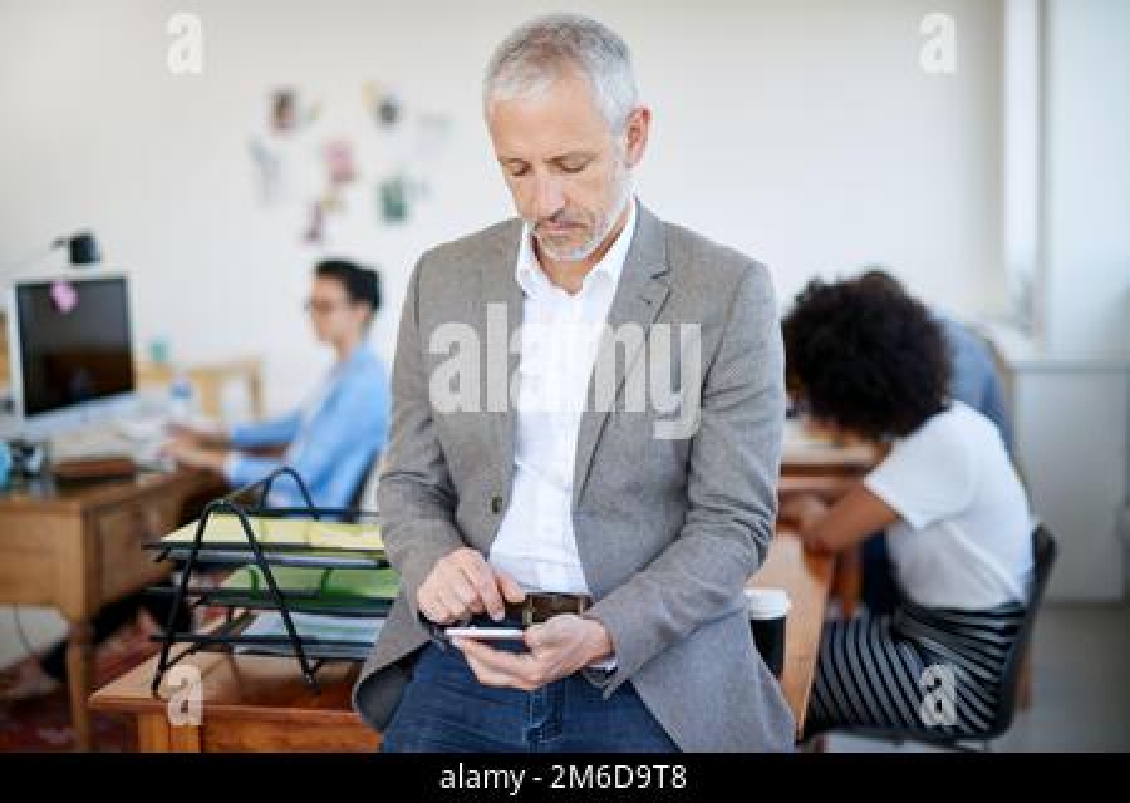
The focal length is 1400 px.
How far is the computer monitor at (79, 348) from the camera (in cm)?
281.1
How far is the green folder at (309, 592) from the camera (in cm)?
156.6
